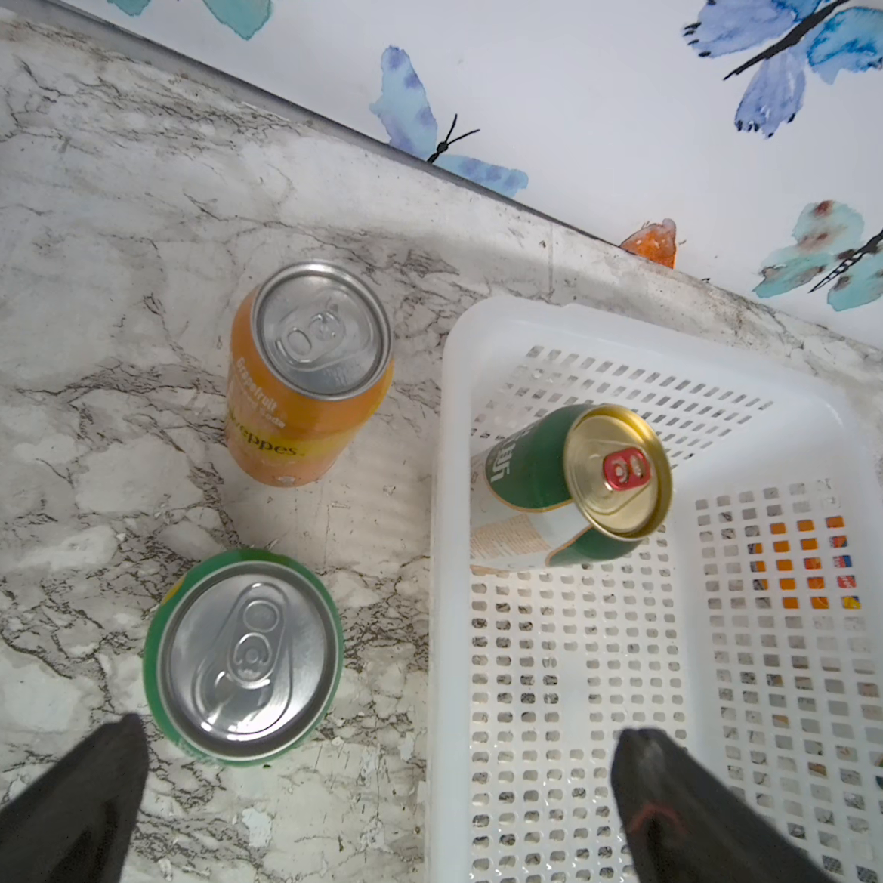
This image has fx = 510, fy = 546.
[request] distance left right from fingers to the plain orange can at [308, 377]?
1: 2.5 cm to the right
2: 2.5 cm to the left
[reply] 2
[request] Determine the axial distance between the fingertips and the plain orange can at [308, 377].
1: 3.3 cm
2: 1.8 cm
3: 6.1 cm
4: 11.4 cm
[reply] 4
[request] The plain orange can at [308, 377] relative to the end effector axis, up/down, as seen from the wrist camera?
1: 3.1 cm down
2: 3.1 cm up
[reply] 2
